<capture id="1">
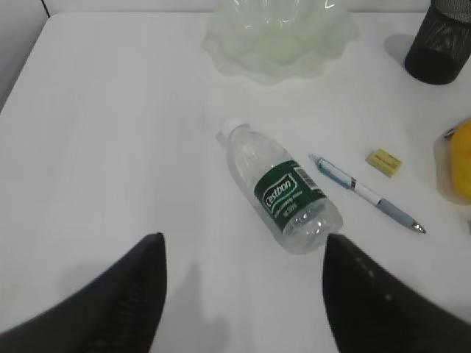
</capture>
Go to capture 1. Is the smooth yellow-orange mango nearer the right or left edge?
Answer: right
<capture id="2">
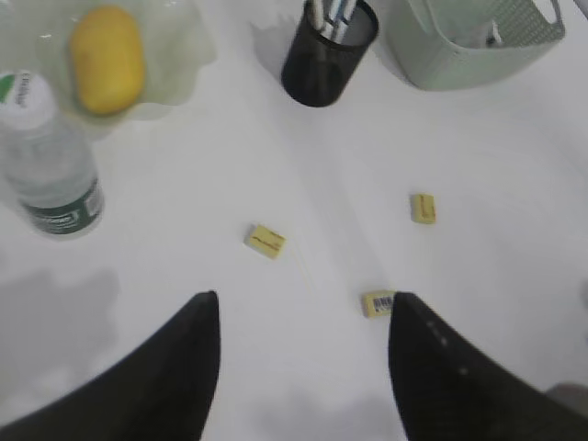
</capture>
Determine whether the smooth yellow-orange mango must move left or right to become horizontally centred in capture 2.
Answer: right
